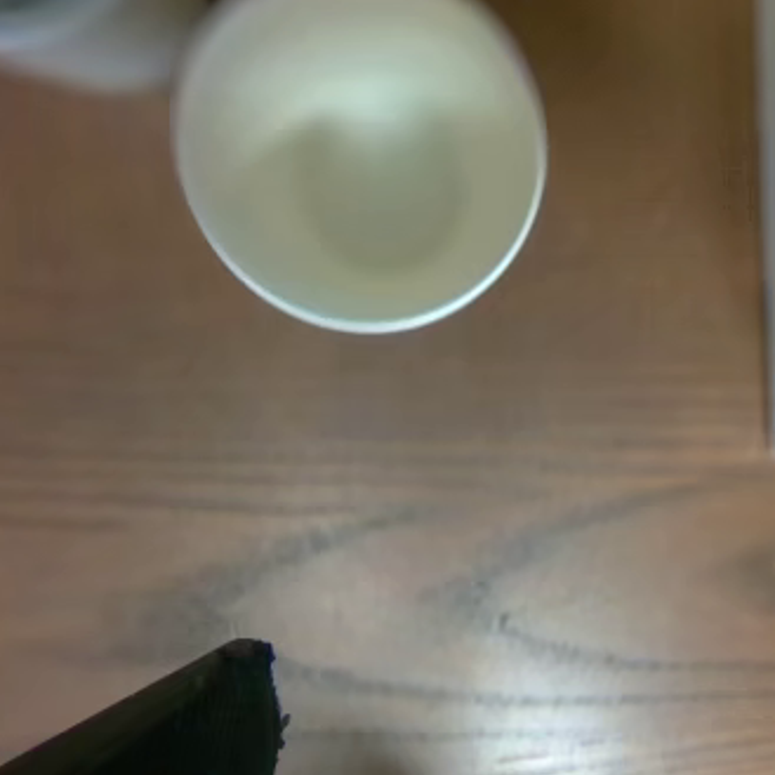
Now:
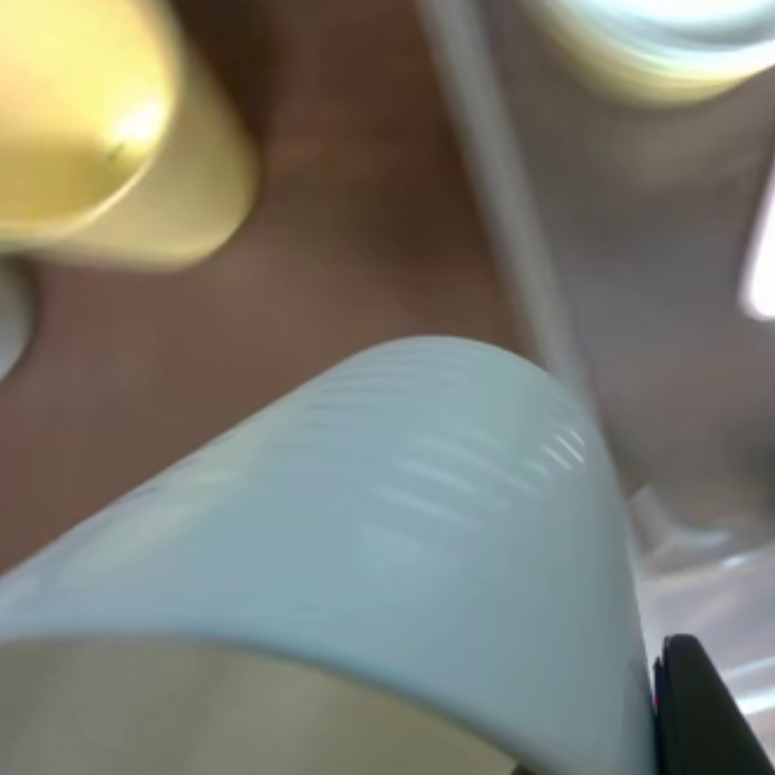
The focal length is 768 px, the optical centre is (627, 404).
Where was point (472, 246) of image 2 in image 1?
[699, 77]
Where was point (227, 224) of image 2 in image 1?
out of view
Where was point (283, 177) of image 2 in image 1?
out of view
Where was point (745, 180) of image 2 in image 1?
out of view
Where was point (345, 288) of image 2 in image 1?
[563, 83]
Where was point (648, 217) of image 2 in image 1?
out of view
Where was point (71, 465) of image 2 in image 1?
hidden
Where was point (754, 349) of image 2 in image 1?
out of view
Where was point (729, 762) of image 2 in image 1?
on the gripper
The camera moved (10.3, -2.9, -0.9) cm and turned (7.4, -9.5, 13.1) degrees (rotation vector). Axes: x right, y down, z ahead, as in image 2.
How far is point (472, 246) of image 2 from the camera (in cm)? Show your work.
In image 1: (699, 77)
Lens distortion: small
Without the rotation = (699, 77) rotated by (-7.4, 9.5, -13.1) degrees = (759, 161)
Shift in x = 759 − 472 = 287 px
Pixels from centre = 759 − 627 = 132 px
Depth = (focal length × move right − pixels from centre × move ahead) ÷ shift = (768 × 10.3 − 132 × (-0.9)) ÷ 287 = (7910.4 − (-118.8)) ÷ 287 = 8029.2 ÷ 287 = 28.0 cm
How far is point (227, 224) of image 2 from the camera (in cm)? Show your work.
In image 1: out of view, so can't triangulate
Depth by eye ≈ 25.7 cm
